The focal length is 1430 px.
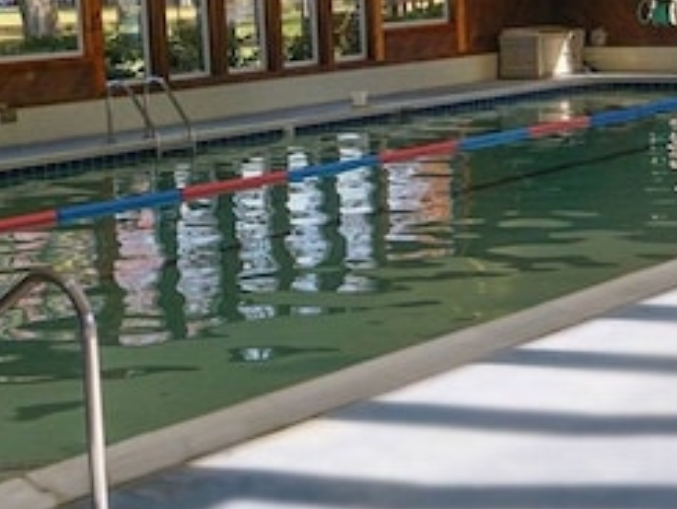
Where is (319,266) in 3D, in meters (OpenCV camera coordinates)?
(-0.11, 0.06, 7.56)

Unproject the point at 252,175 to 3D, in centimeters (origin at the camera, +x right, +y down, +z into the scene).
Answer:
(-66, -60, 1100)

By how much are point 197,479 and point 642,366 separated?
168 cm

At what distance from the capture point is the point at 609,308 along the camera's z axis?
18.2ft

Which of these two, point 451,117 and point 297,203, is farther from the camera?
point 451,117

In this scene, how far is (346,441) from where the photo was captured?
159 inches

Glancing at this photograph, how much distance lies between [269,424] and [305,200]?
5725 millimetres

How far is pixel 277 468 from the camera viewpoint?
3845 millimetres

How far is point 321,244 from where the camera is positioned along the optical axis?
8.18 metres

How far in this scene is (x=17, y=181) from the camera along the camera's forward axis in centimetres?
1119

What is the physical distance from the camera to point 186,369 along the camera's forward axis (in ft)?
18.6

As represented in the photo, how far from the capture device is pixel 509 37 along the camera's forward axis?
17631 millimetres

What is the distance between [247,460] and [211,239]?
465 centimetres

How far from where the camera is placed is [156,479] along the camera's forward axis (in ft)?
12.4

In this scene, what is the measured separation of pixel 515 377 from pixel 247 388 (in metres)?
1.18

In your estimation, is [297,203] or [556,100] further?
[556,100]

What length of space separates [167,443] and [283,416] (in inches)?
16.0

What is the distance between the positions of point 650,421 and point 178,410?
5.57ft

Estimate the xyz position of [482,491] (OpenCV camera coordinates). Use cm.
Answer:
(35, 58, 371)

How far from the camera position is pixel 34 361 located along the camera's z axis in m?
5.80
